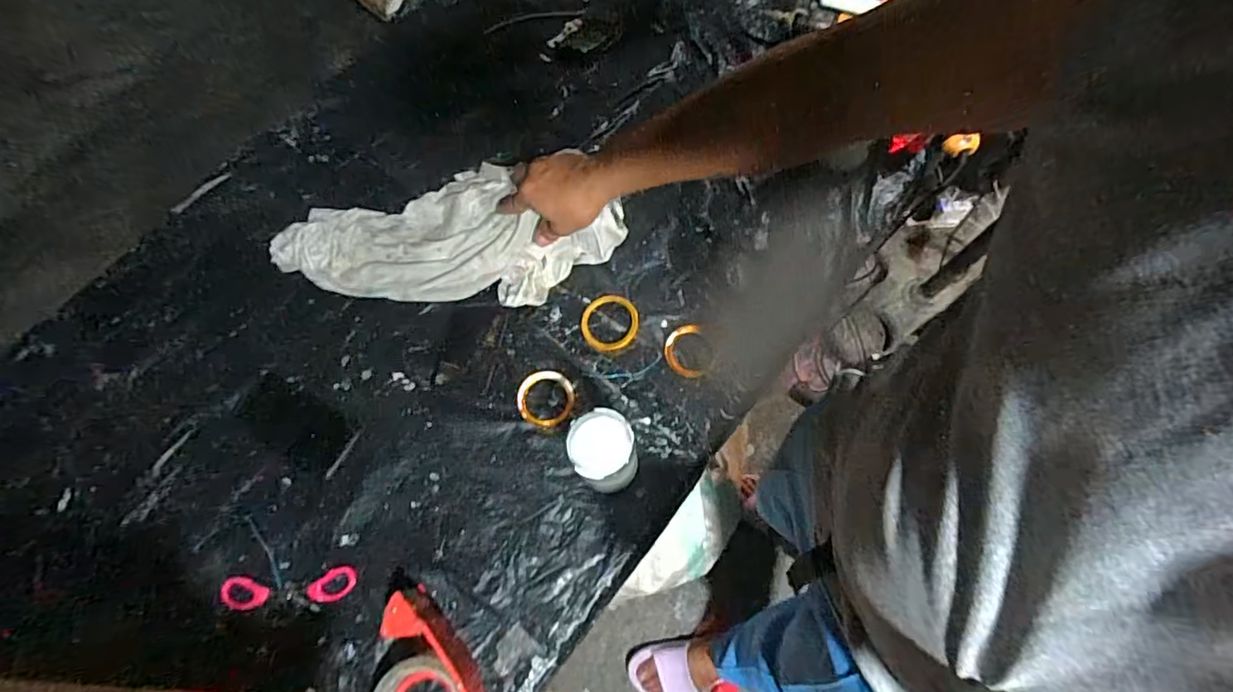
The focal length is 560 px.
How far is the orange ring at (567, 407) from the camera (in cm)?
68.8
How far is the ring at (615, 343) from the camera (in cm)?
72.3
